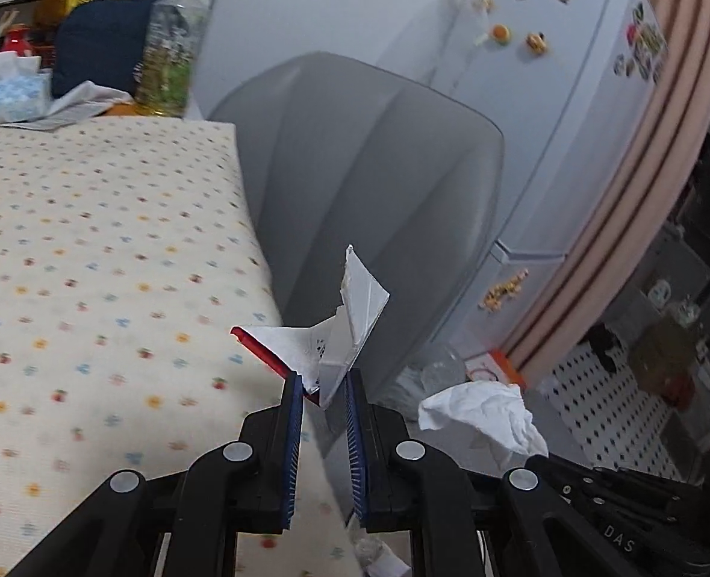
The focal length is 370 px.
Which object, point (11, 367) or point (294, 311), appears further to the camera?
point (294, 311)

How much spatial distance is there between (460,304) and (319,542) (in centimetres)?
98.4

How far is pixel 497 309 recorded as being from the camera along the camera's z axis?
111.0cm

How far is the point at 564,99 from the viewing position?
27.85 inches

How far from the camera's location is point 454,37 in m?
0.91

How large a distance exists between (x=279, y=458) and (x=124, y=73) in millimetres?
635

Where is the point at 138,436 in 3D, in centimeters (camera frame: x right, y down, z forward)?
(-10.1, 7.1, 14.4)

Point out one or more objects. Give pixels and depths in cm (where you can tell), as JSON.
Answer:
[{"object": "folded white paper wrapper", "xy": [338, 330], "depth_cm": 13.4}, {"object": "grey chair", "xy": [369, 173], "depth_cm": 51.8}, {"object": "pink curtain", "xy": [682, 82]}, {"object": "white fridge", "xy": [561, 102], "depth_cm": 71.6}, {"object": "table", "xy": [18, 263], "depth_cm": 17.9}]

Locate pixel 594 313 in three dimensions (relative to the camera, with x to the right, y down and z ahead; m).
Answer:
(0.847, 0.086, 1.105)

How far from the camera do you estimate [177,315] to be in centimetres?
20.9

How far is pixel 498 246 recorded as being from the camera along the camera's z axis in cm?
94.0

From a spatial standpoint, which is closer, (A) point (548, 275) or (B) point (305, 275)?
(B) point (305, 275)

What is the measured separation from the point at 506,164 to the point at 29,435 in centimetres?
102.9

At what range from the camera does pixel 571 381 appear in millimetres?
1614

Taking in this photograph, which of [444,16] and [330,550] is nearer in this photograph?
[330,550]

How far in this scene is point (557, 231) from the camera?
992 mm

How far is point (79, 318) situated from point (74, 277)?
1.57 inches

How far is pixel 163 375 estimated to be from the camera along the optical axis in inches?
6.88
